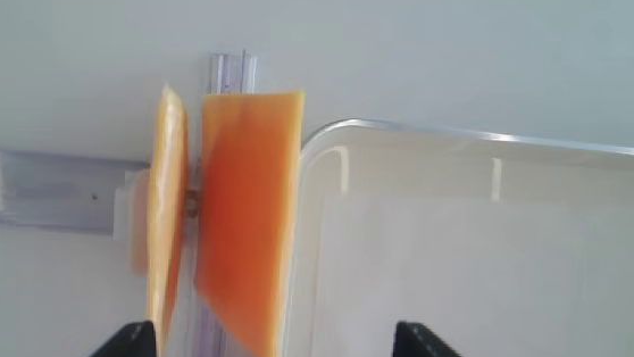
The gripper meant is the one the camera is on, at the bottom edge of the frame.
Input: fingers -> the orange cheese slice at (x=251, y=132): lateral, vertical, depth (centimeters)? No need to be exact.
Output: Should be 1 centimetre to the left, 3 centimetres up and 8 centimetres forward.
